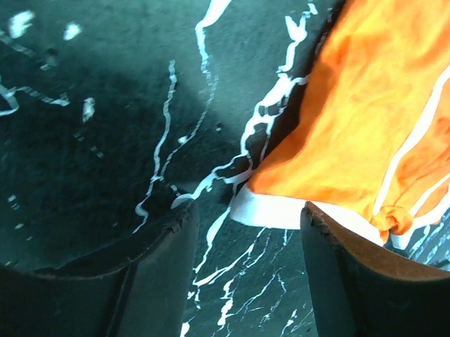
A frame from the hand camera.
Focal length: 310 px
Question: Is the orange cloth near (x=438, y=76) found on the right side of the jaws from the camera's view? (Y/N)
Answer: Y.

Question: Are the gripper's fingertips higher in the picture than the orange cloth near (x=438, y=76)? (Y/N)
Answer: N.

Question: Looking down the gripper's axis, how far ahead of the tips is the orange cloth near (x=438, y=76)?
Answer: 7.1 cm.

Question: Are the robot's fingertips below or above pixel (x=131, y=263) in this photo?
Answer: Above.

